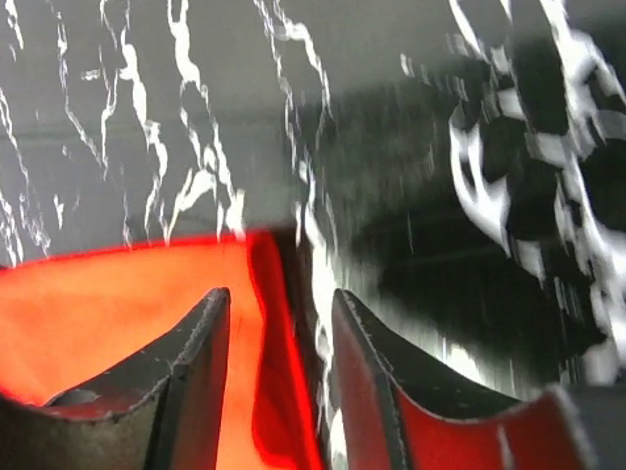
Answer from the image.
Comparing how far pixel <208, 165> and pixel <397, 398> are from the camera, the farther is pixel <208, 165>.
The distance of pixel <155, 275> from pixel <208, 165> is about 0.06 m.
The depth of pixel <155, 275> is 0.21 m.
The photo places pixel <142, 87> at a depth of 0.20 m.
